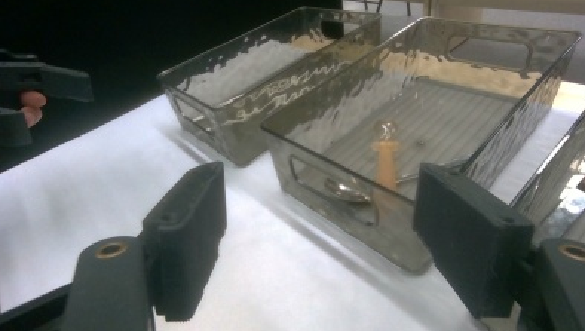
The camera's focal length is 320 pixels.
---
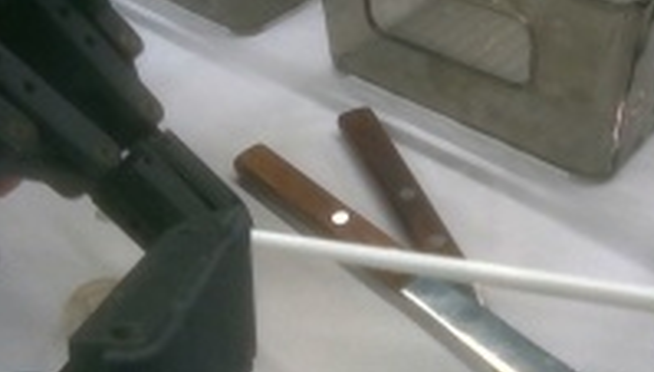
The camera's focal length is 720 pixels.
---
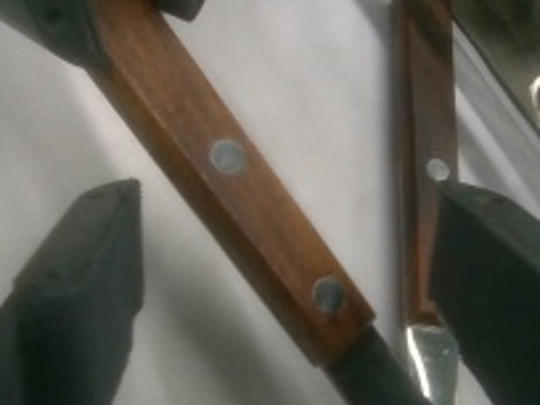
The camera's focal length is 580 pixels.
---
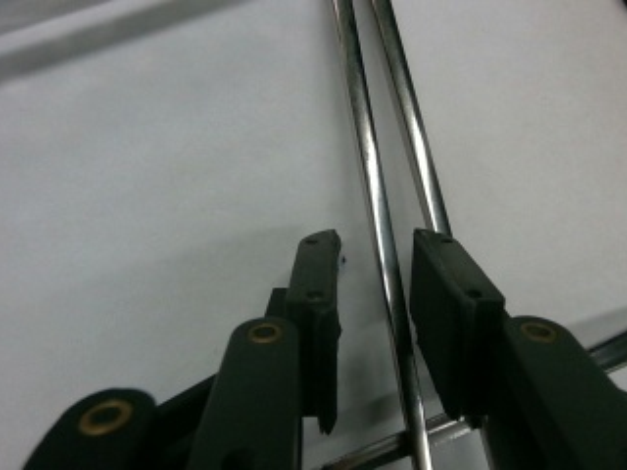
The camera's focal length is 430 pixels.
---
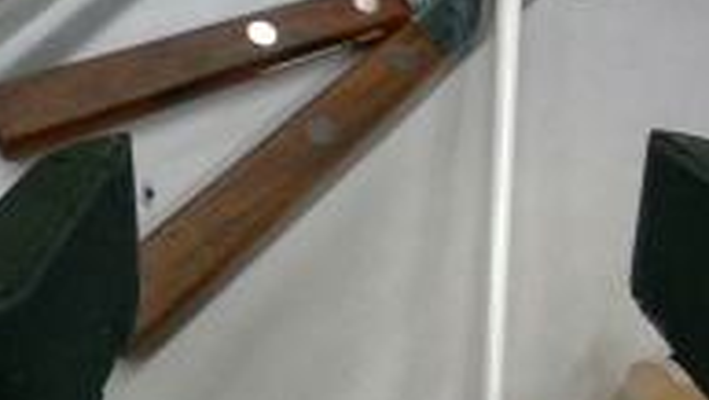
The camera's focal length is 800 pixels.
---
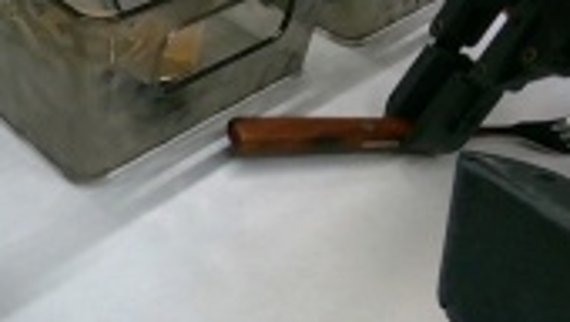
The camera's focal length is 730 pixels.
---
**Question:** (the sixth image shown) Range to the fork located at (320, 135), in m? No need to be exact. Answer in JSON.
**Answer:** {"estimate_m": 0.32}

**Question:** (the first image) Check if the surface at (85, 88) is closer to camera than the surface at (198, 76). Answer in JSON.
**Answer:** {"estimate": true}

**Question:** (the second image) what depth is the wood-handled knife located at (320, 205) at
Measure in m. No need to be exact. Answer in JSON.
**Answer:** {"estimate_m": 0.27}

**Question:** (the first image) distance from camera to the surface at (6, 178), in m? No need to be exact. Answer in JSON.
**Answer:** {"estimate_m": 0.42}

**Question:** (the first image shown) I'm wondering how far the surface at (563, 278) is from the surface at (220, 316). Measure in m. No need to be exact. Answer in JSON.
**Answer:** {"estimate_m": 0.22}

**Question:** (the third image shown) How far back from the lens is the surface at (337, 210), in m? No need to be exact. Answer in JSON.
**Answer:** {"estimate_m": 0.14}

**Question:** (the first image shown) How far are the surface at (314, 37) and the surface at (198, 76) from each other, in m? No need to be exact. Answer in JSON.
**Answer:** {"estimate_m": 0.21}

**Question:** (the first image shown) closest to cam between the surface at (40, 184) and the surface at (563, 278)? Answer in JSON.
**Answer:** {"estimate": "surface at (563, 278)"}

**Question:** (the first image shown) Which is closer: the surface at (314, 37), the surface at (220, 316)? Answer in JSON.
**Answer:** {"estimate": "surface at (220, 316)"}

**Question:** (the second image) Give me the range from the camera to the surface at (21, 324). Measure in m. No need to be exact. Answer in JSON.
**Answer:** {"estimate_m": 0.26}

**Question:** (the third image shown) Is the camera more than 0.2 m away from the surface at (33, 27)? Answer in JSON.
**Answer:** {"estimate": false}

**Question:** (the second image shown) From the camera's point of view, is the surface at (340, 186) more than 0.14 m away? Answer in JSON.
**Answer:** {"estimate": true}

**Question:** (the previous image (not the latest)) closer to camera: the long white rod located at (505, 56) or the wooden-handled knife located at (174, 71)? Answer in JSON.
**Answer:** {"estimate": "wooden-handled knife"}

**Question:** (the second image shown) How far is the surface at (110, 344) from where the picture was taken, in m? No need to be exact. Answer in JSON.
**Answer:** {"estimate_m": 0.07}

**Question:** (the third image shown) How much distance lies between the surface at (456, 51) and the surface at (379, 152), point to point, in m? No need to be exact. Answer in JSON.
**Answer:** {"estimate_m": 0.05}

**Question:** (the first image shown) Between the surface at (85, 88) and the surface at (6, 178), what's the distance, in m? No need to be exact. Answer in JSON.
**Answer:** {"estimate_m": 0.26}

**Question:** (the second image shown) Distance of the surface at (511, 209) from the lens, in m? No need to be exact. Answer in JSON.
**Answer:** {"estimate_m": 0.27}

